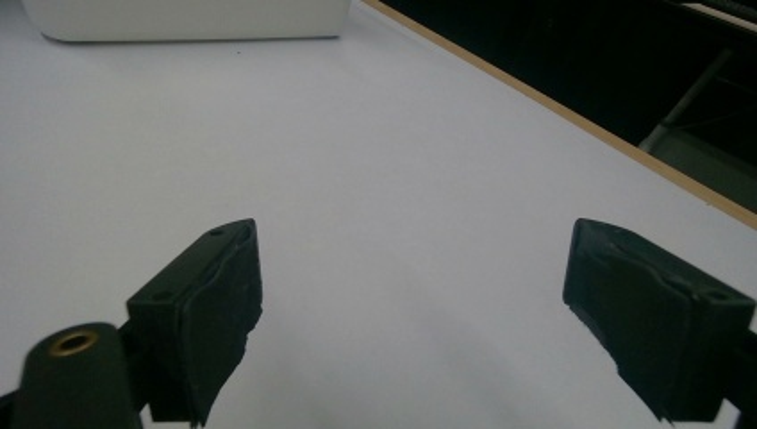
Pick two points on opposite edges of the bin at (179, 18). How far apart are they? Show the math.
True span ≈ 25.3 cm
Opposite edges: (33, 21), (343, 21)
Apparent span = 343 − 33 = 310 px
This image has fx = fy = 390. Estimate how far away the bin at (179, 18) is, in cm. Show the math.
Distance = focal length × true span / apparent span = 390 × 25.3 / 310 = 31.8 cm
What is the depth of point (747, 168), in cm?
131.8
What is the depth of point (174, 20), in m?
0.307
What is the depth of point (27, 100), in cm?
22.4
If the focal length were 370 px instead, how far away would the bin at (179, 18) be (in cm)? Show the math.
Distance = focal length × true span / apparent span = 370 × 25.3 / 310 = 30.2 cm
